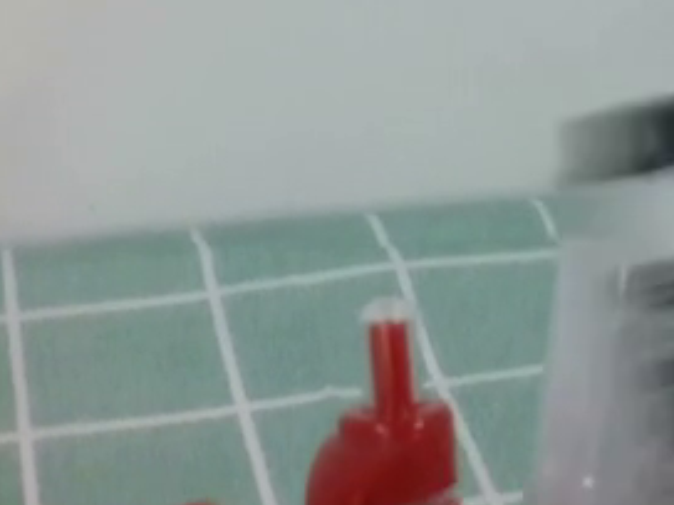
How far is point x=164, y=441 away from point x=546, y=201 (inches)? 5.7
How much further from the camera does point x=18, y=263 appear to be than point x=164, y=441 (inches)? 2.1
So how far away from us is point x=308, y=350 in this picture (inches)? 14.5
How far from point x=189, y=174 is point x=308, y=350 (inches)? 2.6
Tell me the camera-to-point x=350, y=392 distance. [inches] 13.9
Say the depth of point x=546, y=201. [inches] 16.9
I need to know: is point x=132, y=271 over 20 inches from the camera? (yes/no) no
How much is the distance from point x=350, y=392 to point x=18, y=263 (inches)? 3.9
